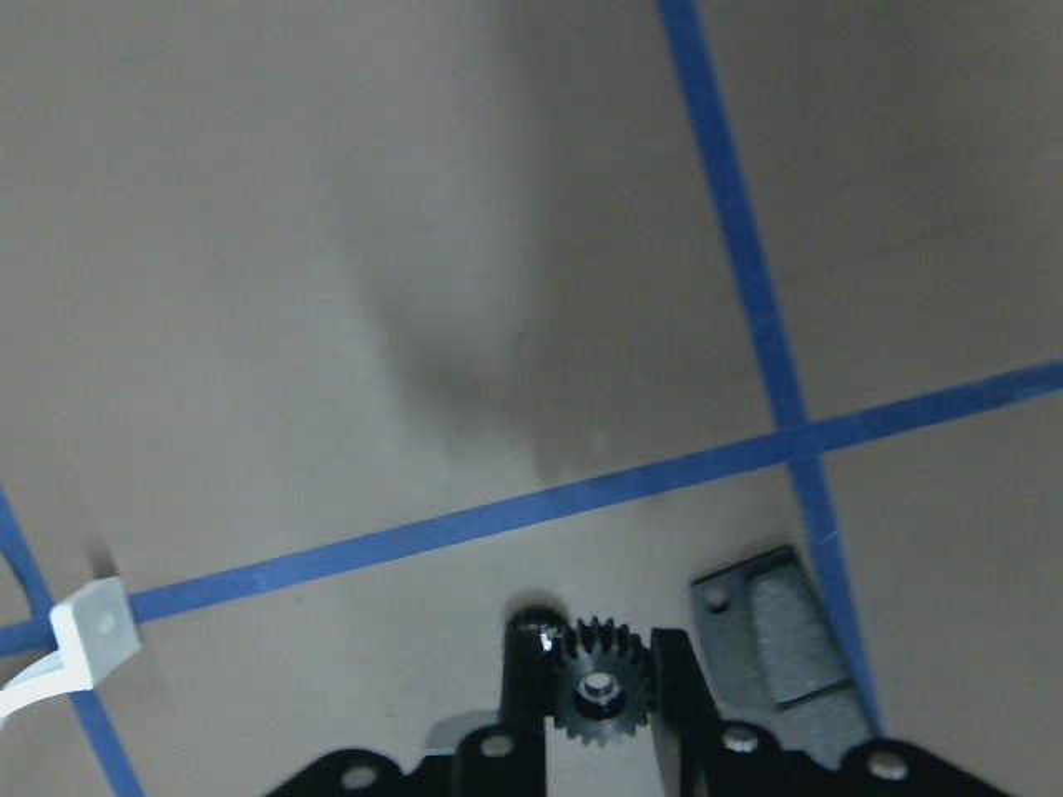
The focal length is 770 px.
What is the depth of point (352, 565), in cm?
24.0
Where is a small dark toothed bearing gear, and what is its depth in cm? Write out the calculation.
Position in the image: (603, 701)
Endpoints: (603, 623), (603, 744)
Size in pixels = 744 - 623 = 121 px
True size ≈ 2.2 cm
Distance = focal length · true size / size in pixels = 770 · 2.2 / 121 = 14.0 cm
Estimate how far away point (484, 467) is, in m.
0.233
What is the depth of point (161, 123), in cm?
21.3
